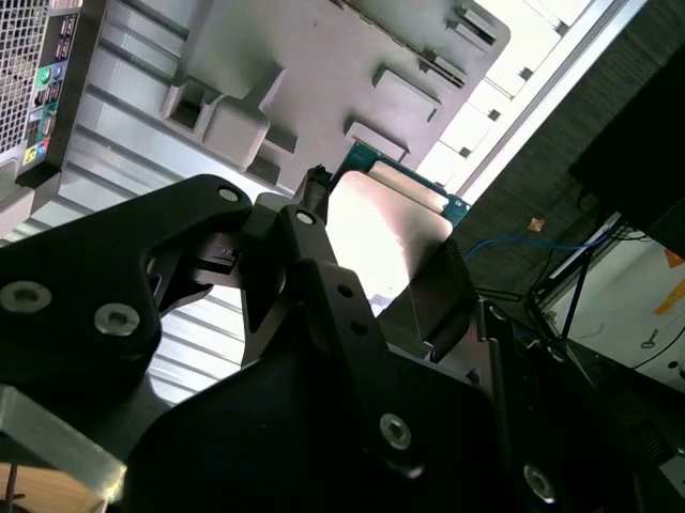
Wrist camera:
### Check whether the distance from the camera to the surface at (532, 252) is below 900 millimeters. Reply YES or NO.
NO

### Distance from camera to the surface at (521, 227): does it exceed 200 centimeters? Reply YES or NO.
NO

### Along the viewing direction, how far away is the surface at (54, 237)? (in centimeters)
Roughly 7.1 centimeters.

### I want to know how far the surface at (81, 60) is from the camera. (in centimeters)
32.2 centimeters.

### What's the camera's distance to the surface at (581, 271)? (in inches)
Its depth is about 48.7 inches.

